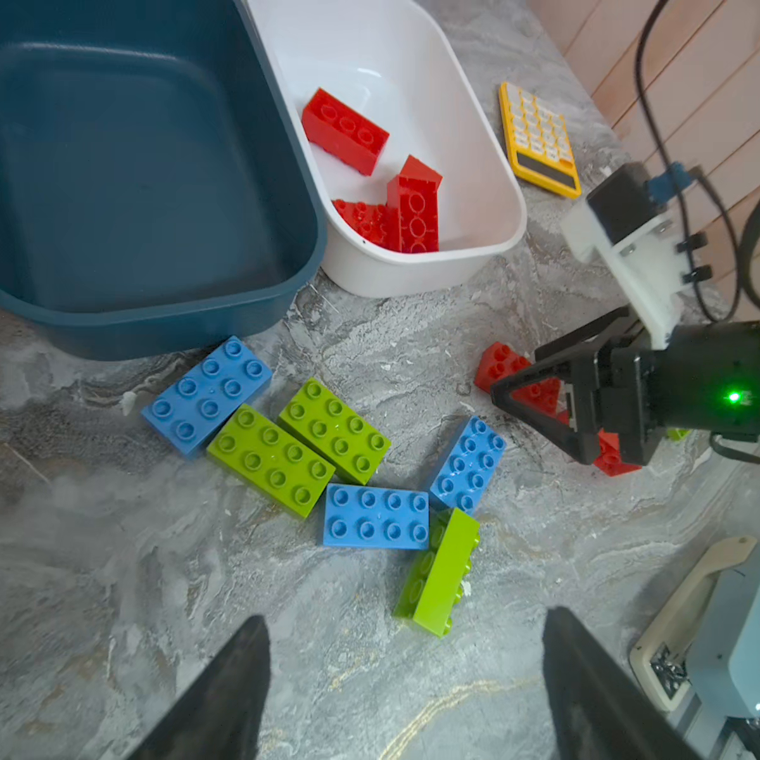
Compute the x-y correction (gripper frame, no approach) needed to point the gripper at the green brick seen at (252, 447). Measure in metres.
left 0.083 metres and down 0.043 metres
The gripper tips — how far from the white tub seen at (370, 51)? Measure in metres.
0.445 metres
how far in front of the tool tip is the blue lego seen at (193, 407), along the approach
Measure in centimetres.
14.2 centimetres
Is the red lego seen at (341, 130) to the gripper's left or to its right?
left
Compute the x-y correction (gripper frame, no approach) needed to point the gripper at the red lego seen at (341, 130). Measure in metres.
left 0.048 metres and up 0.109 metres
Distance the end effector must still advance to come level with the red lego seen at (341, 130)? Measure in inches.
12.8 inches
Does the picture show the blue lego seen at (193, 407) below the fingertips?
no
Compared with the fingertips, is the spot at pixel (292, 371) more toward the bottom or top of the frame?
top
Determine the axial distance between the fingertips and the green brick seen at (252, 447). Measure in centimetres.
13.6 centimetres
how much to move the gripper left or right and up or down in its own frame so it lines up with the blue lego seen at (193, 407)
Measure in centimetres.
left 11.3 centimetres and down 2.2 centimetres
